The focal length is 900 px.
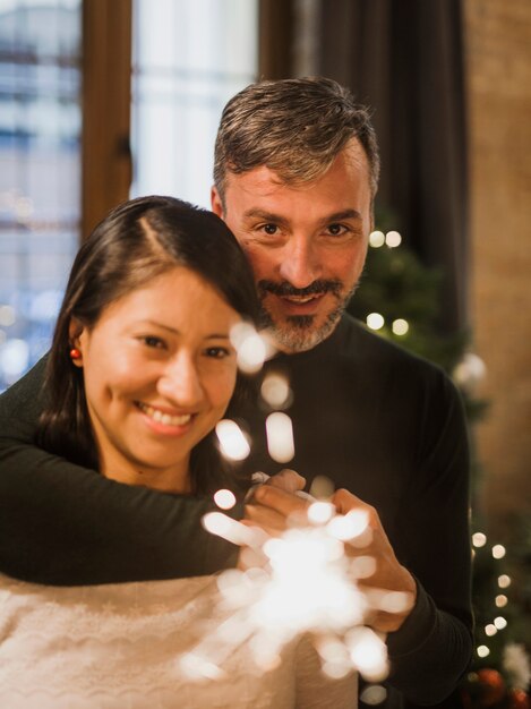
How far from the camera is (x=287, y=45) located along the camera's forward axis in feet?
8.41

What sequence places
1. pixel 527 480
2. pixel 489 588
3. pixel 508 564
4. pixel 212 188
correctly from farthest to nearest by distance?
pixel 527 480 → pixel 508 564 → pixel 489 588 → pixel 212 188

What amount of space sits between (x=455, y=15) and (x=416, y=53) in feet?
0.52

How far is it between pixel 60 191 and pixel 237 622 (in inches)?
75.5

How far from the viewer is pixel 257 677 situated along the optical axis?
0.67 meters

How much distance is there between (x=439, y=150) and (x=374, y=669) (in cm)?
176

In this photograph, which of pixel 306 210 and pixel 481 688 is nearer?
pixel 306 210

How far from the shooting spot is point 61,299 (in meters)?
0.65

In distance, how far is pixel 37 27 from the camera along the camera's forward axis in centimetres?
235

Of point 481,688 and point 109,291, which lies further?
point 481,688

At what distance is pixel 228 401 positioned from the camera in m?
0.65

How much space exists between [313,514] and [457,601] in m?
0.22

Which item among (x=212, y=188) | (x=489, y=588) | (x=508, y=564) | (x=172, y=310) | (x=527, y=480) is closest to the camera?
(x=172, y=310)

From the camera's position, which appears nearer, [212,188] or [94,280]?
[94,280]

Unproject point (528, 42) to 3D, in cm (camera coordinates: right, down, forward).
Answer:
(84, -99, 285)

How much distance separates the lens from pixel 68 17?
235 centimetres

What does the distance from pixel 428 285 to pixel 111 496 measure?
4.58ft

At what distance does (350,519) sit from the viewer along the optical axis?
2.09ft

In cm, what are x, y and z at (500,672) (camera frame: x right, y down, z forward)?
(33, 44, 125)

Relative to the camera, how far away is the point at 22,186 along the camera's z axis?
239 cm

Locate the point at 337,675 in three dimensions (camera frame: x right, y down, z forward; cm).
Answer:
(6, 26, 72)

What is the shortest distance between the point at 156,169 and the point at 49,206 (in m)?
0.39

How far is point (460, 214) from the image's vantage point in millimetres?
2348
